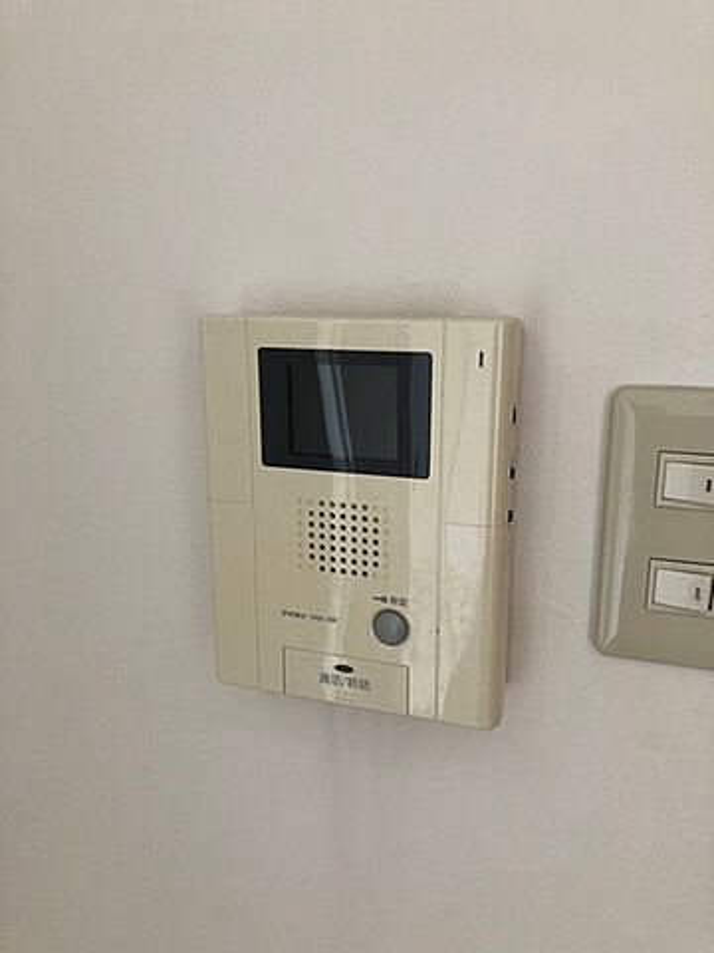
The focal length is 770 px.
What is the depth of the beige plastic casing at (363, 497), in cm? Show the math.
Endpoints: (366, 317), (366, 710)
Real size ≈ 18.0 cm
Apparent size = 710 − 317 = 393 px
Depth = focal length × real size ÷ apparent size = 770 × 18.0 ÷ 393 = 35.3 cm
